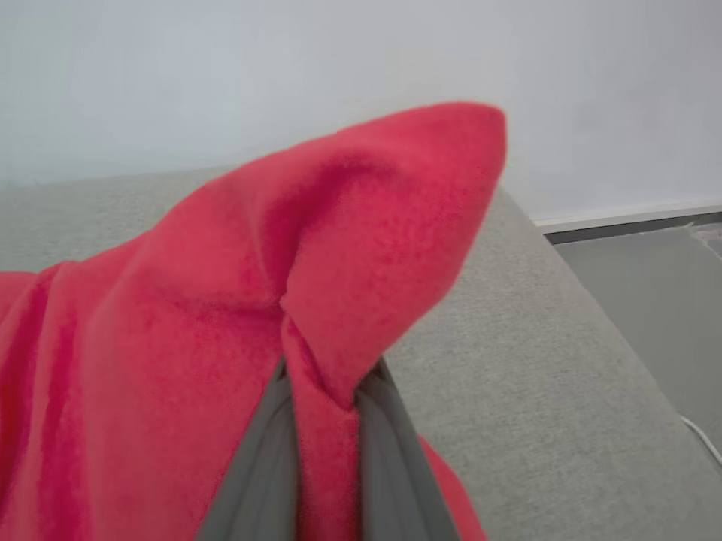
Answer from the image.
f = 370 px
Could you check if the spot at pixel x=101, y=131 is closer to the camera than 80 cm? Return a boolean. true
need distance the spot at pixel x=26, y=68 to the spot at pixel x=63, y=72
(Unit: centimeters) 3.1 cm
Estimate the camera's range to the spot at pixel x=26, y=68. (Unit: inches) 12.3 in
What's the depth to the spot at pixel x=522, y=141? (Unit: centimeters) 54.4 cm
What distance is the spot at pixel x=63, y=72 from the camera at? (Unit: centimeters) 32.3 cm
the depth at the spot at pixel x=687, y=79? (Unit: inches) 20.8 in
